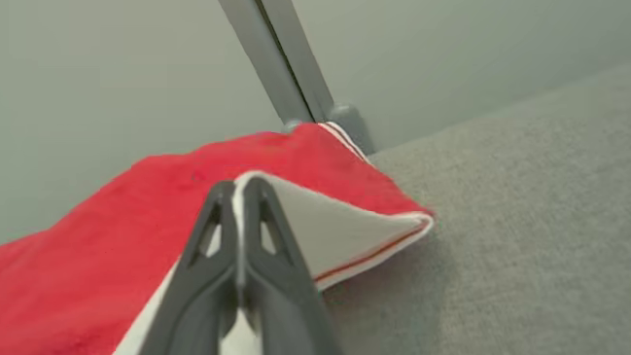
Depth-wise, the spot at pixel (228, 126) exceeds the spot at pixel (530, 147) by 15.3 inches.
The spot at pixel (36, 46) appears at a camera distance of 21.9 inches.
Measured point to point, the spot at pixel (228, 126) and the spot at pixel (530, 147) are 17.7 inches apart.
The z-distance from the camera to the spot at pixel (268, 37) is 22.7 inches.
Along the camera's viewing axis, the spot at pixel (93, 77) is 23.1 inches out.
Going straight from the spot at pixel (52, 108) to the spot at pixel (36, 46) covers 3.6 inches.
